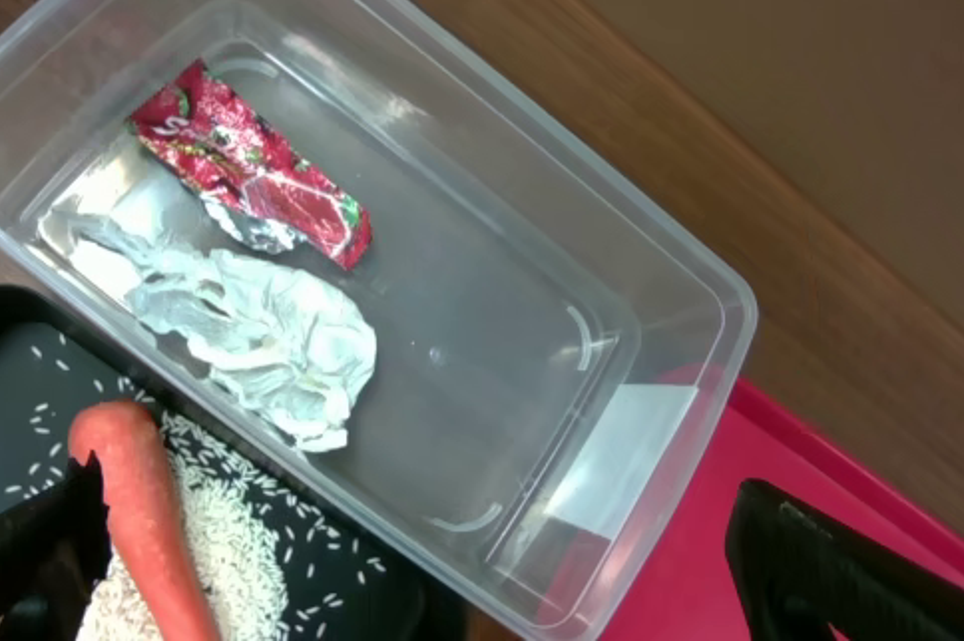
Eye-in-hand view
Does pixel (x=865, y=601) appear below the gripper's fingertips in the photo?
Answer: Yes.
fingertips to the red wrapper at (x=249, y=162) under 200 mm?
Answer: No.
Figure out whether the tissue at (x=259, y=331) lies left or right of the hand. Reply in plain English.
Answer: The tissue at (x=259, y=331) lies to the gripper's left.
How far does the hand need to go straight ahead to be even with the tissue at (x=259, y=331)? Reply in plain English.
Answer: The along-axis distance from the fingertips to the tissue at (x=259, y=331) works out to 0.197 m.
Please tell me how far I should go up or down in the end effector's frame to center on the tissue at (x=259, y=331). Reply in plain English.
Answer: For the arm to point straight at the tissue at (x=259, y=331), its up/down shift in the gripper frame is 0.084 m down.
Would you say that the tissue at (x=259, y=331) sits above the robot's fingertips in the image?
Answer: Yes.
